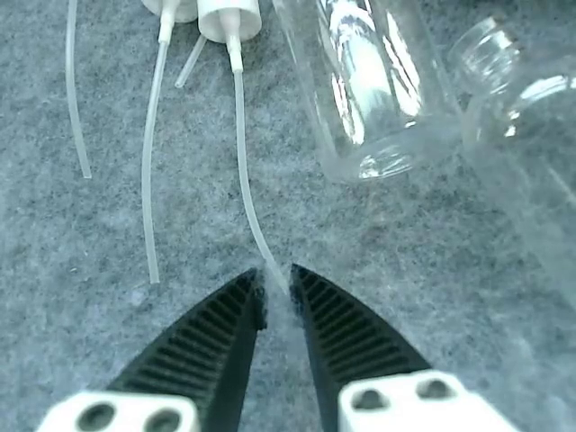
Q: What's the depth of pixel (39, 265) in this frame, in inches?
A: Roughly 6.5in.
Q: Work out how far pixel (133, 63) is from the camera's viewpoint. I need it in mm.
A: It's 171mm away.
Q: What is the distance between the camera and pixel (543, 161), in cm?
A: Somewhere near 13.3cm.
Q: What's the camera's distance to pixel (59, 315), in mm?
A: Somewhere near 161mm.
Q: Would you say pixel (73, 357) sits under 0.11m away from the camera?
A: no
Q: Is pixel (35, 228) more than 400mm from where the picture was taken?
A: no
